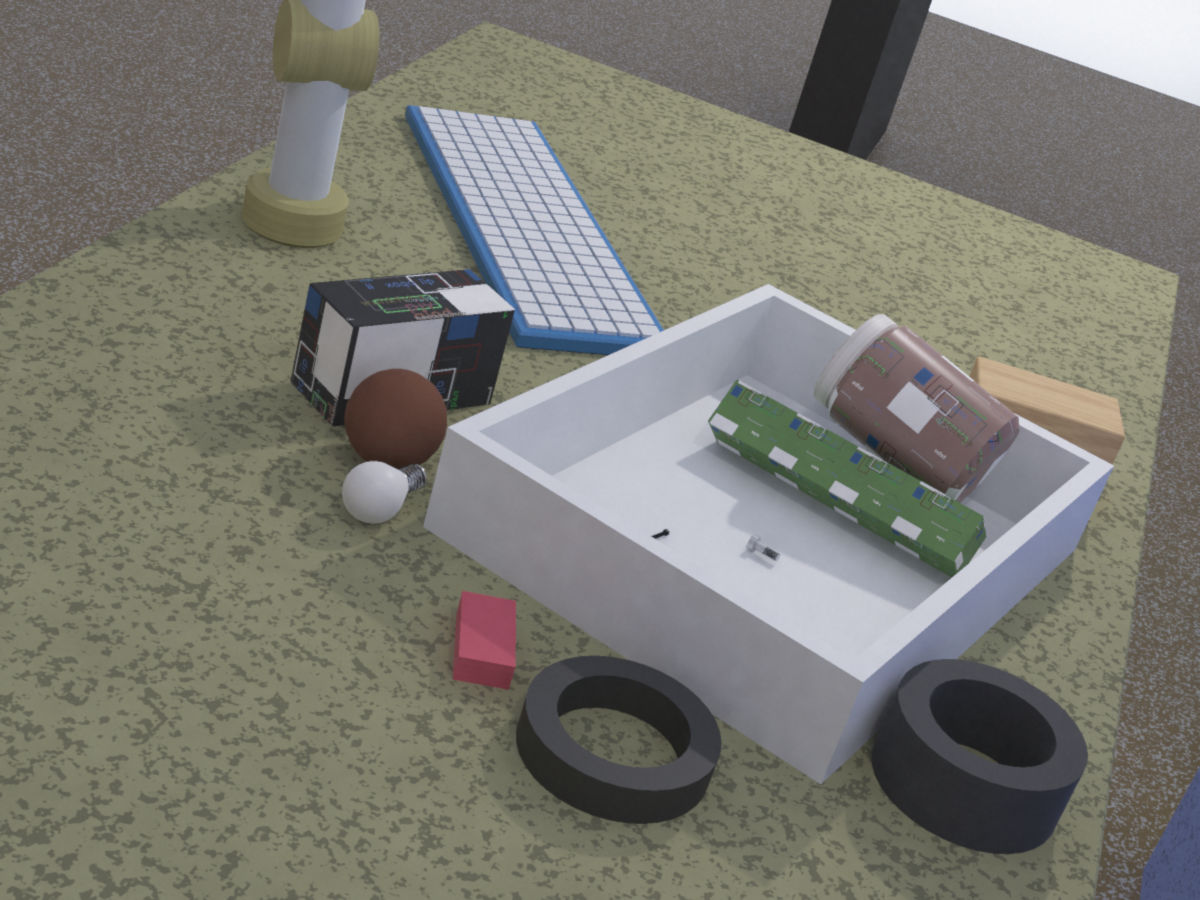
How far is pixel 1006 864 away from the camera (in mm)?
1019

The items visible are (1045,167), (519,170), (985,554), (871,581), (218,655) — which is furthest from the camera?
(1045,167)

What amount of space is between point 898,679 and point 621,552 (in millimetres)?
178

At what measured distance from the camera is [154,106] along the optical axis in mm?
3443

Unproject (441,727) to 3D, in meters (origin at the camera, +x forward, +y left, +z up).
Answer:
(0.995, 0.086, -0.151)

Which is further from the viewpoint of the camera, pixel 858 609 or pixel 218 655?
pixel 858 609

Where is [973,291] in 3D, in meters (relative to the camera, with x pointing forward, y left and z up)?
(1.729, -0.353, 0.150)

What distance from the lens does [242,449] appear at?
1178 millimetres

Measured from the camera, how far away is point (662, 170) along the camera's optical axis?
5.873 feet

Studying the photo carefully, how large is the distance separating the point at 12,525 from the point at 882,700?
512 mm

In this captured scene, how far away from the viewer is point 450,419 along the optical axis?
4.193ft

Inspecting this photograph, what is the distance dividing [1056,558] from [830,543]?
17.2 cm

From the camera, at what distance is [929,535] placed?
48.67 inches

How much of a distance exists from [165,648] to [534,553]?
232mm

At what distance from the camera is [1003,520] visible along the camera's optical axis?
1.352m

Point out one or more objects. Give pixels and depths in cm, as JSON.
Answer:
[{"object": "box", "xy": [848, 479], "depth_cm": 126.5}]

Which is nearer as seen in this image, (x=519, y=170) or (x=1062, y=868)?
(x=1062, y=868)

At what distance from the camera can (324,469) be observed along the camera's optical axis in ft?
3.881
